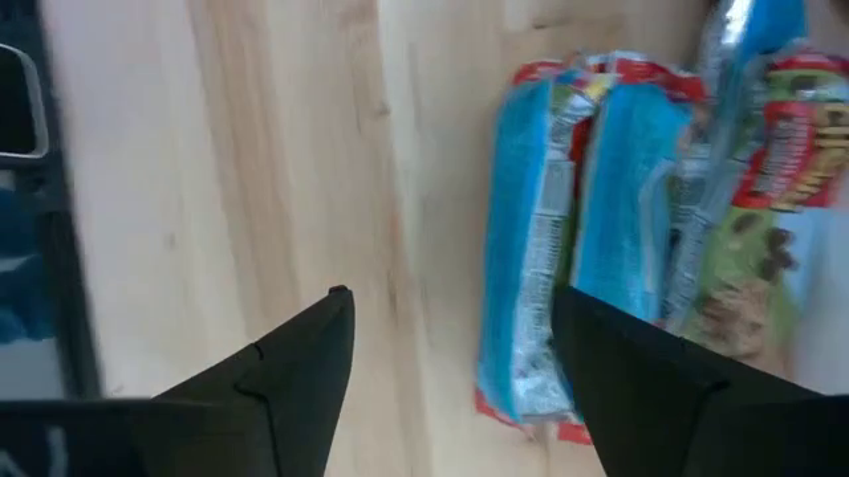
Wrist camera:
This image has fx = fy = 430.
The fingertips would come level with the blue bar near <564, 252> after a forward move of 4 cm.
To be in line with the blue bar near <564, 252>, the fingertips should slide 4 cm to the right.
